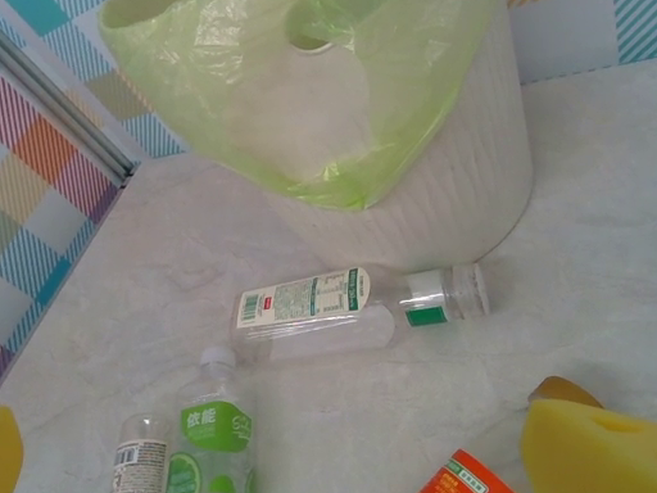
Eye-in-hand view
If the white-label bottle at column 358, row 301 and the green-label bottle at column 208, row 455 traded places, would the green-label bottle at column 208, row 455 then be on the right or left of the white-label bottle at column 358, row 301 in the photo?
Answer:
right
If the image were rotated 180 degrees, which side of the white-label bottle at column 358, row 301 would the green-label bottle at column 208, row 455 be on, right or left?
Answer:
right
